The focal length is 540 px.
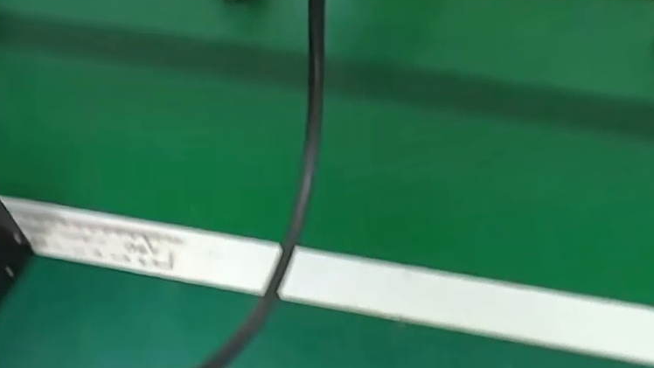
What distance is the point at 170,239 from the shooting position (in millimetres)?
400

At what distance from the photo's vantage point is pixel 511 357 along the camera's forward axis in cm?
37.9

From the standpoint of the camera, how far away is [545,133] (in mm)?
620

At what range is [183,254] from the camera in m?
0.394

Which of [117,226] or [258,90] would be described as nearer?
[117,226]

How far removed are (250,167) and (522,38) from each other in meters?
0.379

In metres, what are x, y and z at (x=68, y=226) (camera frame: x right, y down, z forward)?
(-0.201, 0.033, 0.391)

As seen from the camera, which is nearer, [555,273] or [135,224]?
[135,224]

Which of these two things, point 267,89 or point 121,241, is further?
point 267,89

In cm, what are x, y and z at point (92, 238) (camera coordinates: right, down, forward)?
(-18.1, 4.2, 39.1)

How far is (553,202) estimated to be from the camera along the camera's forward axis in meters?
0.611

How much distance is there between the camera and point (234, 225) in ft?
1.851

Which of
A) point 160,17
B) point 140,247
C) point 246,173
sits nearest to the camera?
point 140,247

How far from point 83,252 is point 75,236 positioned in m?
0.016

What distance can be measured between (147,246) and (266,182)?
206 mm

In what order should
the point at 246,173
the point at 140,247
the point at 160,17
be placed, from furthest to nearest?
1. the point at 160,17
2. the point at 246,173
3. the point at 140,247

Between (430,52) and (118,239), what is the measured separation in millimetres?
498

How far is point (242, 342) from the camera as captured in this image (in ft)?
0.591

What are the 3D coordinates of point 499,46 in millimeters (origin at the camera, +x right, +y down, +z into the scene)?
(211, -172, 718)

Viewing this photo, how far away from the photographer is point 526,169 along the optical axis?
2.081 ft

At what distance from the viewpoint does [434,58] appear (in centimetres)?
73.6

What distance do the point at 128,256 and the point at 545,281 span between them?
44.1cm

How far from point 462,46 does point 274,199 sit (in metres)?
0.335
